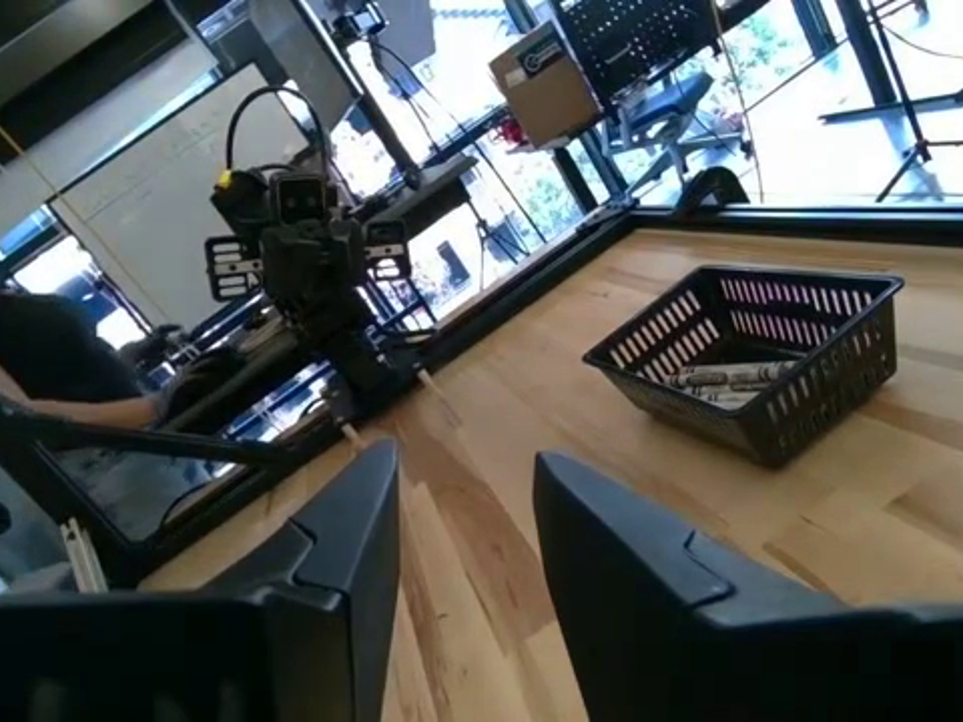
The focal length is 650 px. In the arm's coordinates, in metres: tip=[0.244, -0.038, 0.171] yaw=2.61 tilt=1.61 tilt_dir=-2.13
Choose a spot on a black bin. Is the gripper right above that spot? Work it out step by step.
Black bin: pixel (741, 313)
Spot straight below the gripper: below the image
Error right in the image ≈ 0.140 m
Error up in the image ≈ 0.320 m
Image right, in the arm's axes = (cos(yaw), sin(yaw)) = (cos(2.61), sin(2.61)) = (-0.862, 0.507)
Image up, in the arm's axes = (-sin(yaw), cos(yaw)) = (-0.507, -0.862)
Move = error right × image right + error up × image up = 0.140 × (-0.862, 0.507) + 0.320 × (-0.507, -0.862) = (-0.283, -0.205) m
New position = tip + move = (0.244, -0.038) + (-0.283, -0.205) = (-0.039, -0.243) m
Length of the move = √((-0.283)² + (-0.205)²) = 0.349 m
Lined up (within 0.02 m)? 0.349 ≥ 0.02, so no
